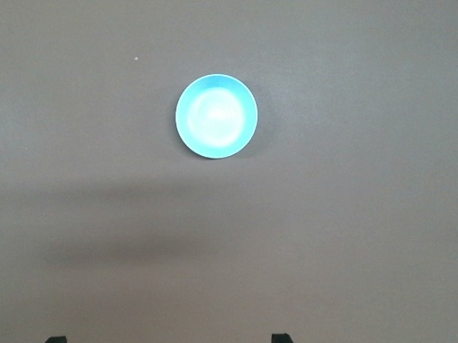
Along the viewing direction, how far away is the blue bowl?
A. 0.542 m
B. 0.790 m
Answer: A. 0.542 m
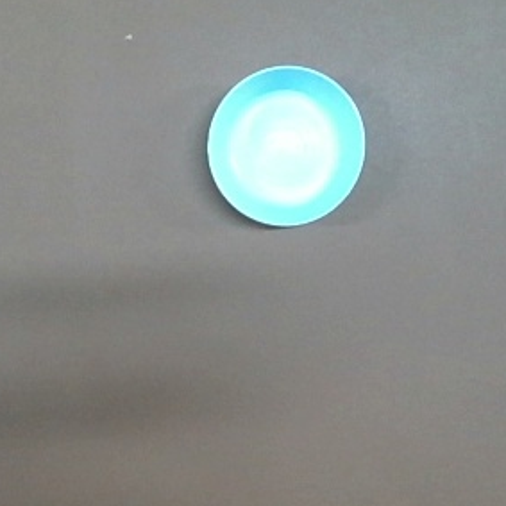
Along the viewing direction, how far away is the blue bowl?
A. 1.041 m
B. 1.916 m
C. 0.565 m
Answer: C. 0.565 m
